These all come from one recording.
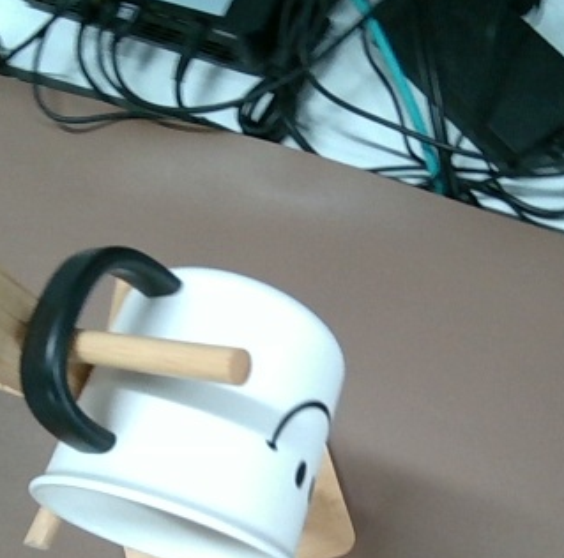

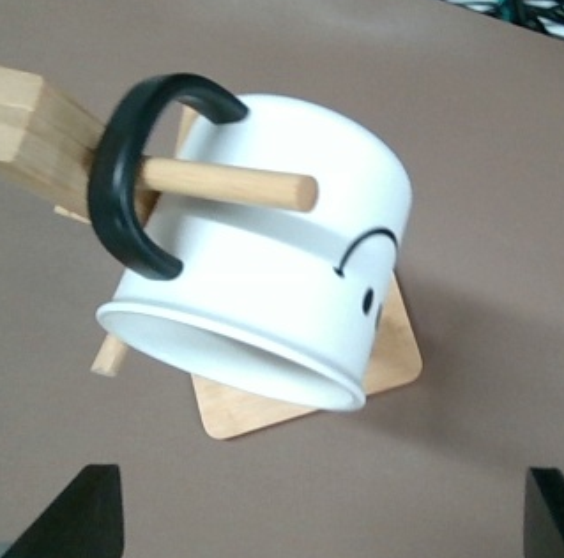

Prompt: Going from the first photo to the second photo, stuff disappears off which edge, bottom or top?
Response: top

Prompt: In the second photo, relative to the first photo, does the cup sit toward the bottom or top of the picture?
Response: top

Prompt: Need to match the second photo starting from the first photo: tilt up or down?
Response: down

